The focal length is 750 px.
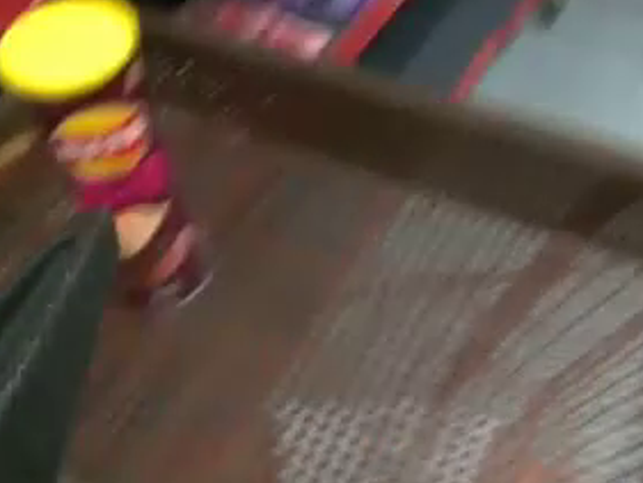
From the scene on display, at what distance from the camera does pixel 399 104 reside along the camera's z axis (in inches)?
21.34

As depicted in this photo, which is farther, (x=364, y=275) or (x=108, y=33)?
(x=364, y=275)

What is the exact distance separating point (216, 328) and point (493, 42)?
3.971 feet

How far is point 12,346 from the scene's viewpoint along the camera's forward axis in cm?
9.2

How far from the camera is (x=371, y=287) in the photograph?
0.548 meters

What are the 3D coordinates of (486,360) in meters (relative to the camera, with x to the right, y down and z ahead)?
(0.111, 0.081, 0.511)

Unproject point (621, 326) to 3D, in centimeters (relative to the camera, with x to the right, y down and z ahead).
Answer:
(20.9, 5.9, 52.2)

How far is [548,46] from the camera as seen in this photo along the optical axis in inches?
65.75

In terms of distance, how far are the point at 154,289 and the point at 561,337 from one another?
28.3 centimetres

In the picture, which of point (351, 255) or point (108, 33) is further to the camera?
point (351, 255)

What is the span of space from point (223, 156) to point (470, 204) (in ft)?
0.668

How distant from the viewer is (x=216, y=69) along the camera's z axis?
0.594 metres

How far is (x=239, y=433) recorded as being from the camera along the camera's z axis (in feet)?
1.595

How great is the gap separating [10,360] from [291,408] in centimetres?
41.7

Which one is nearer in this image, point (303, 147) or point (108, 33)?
point (108, 33)

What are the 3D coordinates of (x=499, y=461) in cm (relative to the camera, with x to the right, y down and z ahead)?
(11.2, 13.9, 47.0)

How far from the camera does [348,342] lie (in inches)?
20.57

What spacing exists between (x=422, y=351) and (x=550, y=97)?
47.48 inches

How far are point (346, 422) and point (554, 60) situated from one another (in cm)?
136.0

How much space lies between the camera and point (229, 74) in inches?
23.30

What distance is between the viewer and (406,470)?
1.538 ft
